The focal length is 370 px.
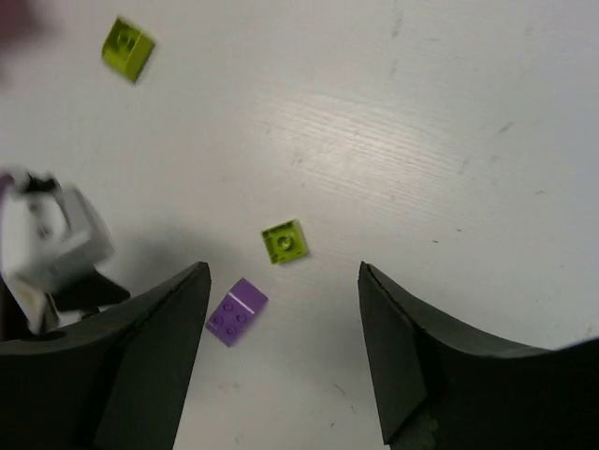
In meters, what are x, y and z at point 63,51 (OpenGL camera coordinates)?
(-0.249, 0.188, -0.381)

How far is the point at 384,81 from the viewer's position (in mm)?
321

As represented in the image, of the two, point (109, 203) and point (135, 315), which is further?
point (109, 203)

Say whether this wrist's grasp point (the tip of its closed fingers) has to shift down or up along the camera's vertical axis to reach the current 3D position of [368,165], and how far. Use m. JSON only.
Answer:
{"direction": "up", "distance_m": 0.075}

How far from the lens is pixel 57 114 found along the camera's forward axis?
386 mm

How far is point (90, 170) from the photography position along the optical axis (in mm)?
382

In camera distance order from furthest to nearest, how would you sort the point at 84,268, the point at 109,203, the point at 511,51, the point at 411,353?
the point at 109,203 > the point at 511,51 > the point at 84,268 > the point at 411,353

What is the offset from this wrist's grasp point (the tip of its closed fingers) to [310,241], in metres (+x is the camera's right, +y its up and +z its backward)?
(0.016, 0.007, -0.191)

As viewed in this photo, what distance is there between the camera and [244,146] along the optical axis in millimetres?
348

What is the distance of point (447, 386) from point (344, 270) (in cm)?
27.4

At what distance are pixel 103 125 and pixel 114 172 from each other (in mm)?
50

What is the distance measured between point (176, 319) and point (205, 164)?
27.0 cm

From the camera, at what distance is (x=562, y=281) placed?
302mm

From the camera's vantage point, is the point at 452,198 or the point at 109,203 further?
the point at 109,203

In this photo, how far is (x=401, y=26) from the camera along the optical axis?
31.6 cm

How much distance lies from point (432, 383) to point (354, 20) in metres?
0.34

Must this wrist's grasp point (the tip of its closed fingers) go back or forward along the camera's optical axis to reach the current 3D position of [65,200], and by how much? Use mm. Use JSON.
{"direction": "forward", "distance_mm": 35}

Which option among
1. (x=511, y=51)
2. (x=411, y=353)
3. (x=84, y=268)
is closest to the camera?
(x=411, y=353)

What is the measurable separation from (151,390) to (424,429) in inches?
2.56

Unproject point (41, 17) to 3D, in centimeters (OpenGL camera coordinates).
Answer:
(-27.3, 22.5, -38.4)

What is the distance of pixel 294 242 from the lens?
1.073 feet

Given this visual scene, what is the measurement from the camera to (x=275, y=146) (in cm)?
34.3

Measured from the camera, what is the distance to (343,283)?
1.105 ft

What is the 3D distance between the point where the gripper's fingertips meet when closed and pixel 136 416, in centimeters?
7.8

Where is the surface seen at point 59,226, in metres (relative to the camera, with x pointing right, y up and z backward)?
(-0.118, 0.002, -0.178)

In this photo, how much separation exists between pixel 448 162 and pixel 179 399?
0.931ft

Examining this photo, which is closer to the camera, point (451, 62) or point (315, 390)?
point (451, 62)
